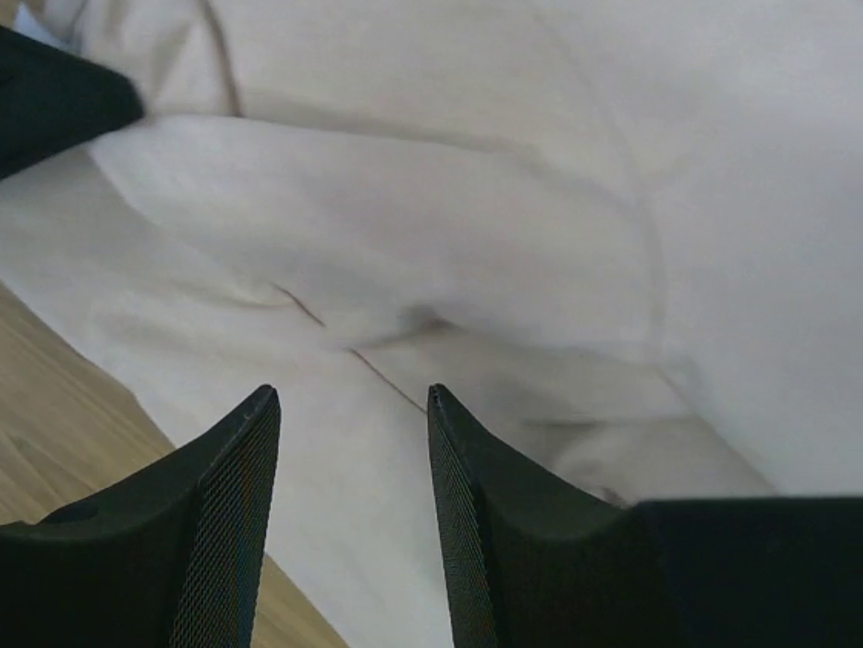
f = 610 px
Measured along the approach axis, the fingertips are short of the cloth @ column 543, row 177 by 5.6 centimetres.
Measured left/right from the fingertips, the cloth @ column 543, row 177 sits 5.3 centimetres right.
